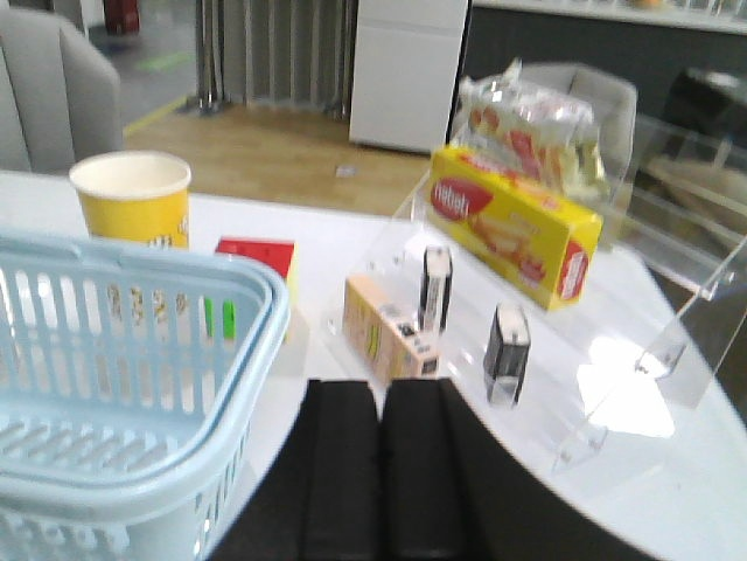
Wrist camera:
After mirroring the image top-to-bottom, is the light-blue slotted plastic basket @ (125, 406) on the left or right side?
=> left
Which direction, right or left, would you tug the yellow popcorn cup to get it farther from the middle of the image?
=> left
